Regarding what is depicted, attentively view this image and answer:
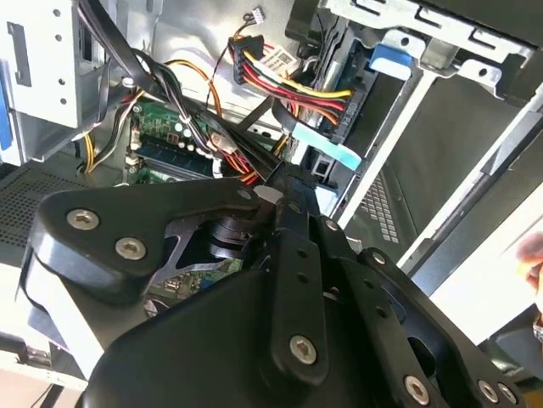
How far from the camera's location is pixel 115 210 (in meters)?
0.08

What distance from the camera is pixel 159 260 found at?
7.3cm

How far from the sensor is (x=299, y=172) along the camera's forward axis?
0.16 metres

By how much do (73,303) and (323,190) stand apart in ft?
0.46

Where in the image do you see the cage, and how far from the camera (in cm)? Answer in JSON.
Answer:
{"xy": [442, 65], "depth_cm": 14.9}

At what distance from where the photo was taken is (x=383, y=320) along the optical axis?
0.08 metres

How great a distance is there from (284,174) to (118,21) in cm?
17.6

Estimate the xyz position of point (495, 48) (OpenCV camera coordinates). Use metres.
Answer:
(0.085, -0.058, 0.125)

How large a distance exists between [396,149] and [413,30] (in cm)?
19.0

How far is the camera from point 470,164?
19.3 cm

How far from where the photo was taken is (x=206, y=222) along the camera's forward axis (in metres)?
0.11

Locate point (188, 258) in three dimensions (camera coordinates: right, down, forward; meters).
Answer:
(-0.025, 0.017, 0.104)

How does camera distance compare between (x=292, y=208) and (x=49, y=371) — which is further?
(x=49, y=371)

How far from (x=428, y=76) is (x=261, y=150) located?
0.15m

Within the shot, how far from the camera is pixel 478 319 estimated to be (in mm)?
472

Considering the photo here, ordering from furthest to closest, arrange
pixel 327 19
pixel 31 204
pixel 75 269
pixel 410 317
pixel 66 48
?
pixel 31 204
pixel 327 19
pixel 66 48
pixel 410 317
pixel 75 269

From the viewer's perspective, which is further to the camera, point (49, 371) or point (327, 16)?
point (49, 371)

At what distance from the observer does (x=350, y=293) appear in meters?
0.09
